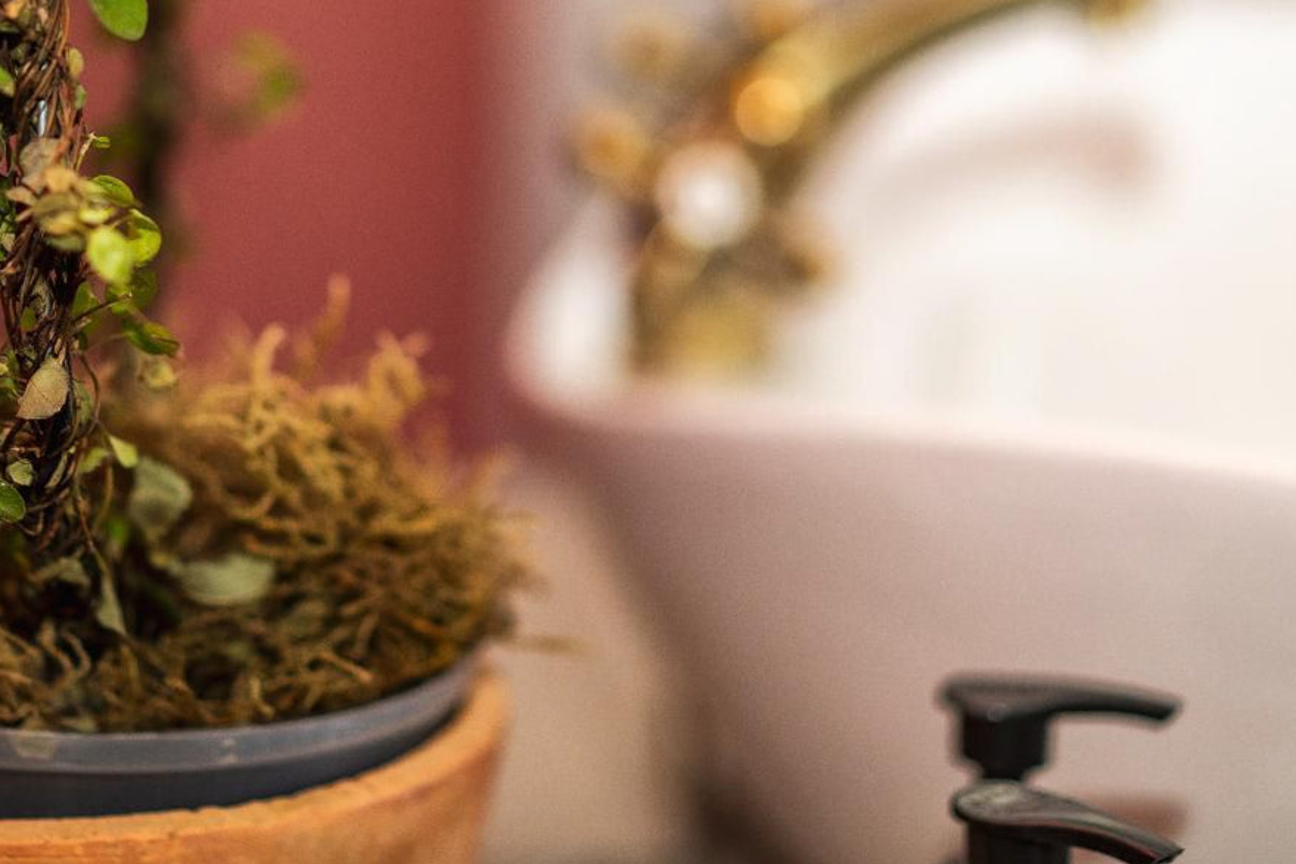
(1) What is the distance between the dried moss near (43,636) and the gold faucet near (789,120), measured point to point?
[A] 8.0 centimeters
[B] 3.7 centimeters
[C] 17.5 centimeters
[D] 38.1 centimeters
Solution: D
(2) Out of the black soap dispenser near (1029,717) and the gold faucet, which one is the farther away?
[A] the gold faucet
[B] the black soap dispenser
Solution: A
